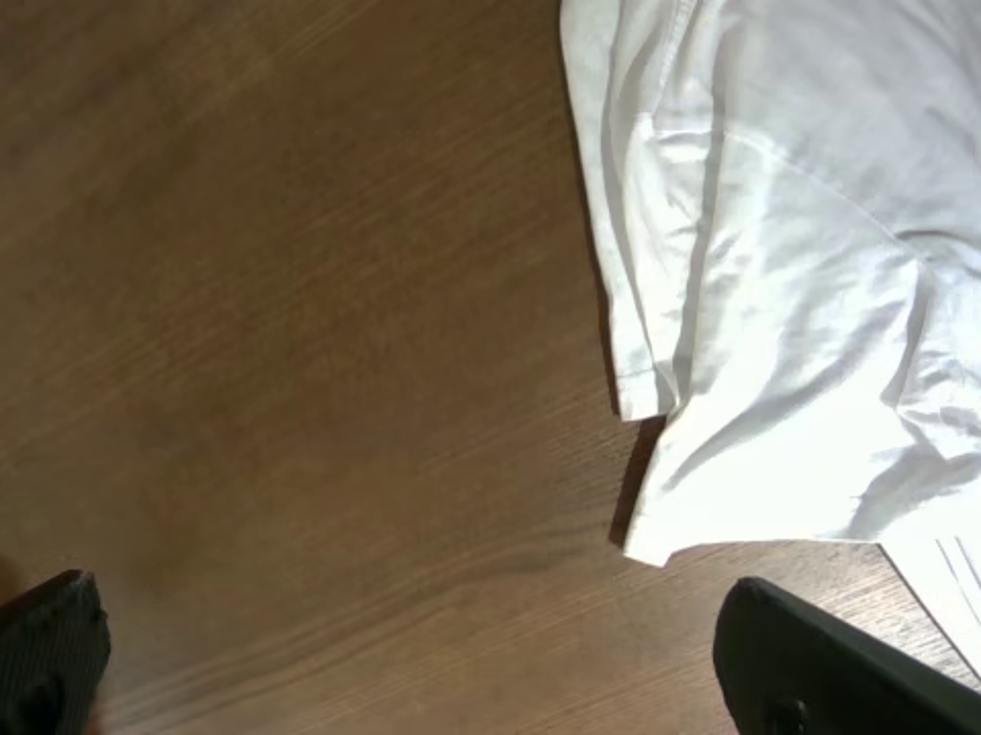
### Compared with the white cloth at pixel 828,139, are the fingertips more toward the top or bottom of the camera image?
bottom

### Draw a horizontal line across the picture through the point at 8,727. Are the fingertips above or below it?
above

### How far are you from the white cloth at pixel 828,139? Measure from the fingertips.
29.2 centimeters

